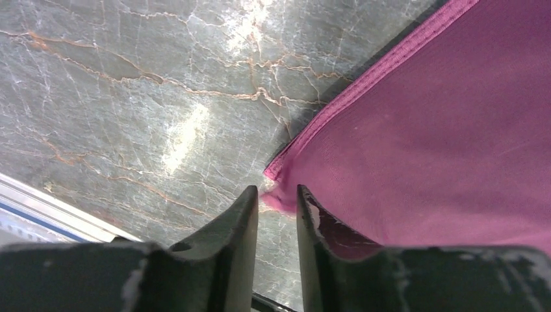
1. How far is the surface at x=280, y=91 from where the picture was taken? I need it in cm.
about 14.1 centimetres
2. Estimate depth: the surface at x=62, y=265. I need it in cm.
about 3.2 centimetres
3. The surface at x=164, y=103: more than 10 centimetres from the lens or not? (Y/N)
Y
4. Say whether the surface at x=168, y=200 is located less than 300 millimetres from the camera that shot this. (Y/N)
Y
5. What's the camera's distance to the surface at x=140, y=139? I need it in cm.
about 18.5 centimetres
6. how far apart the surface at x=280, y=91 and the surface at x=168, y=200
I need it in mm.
about 140 millimetres
